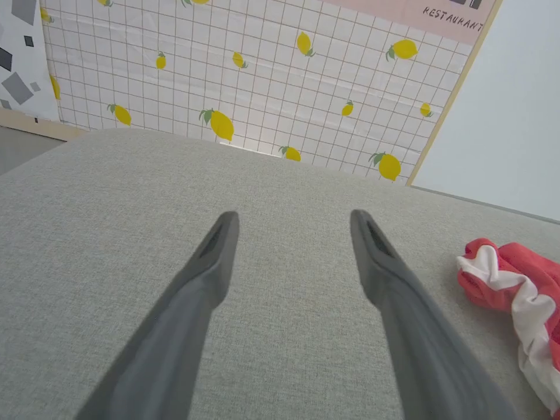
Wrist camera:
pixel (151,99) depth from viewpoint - 35.5 inches
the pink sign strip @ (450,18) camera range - 28.2 inches
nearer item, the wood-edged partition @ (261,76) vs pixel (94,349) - Pixel (94,349)
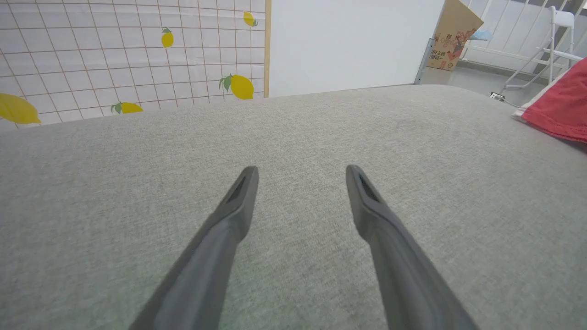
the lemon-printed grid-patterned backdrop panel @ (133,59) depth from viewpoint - 22.8 inches
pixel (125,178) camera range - 5.4 inches
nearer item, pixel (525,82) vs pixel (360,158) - Pixel (360,158)
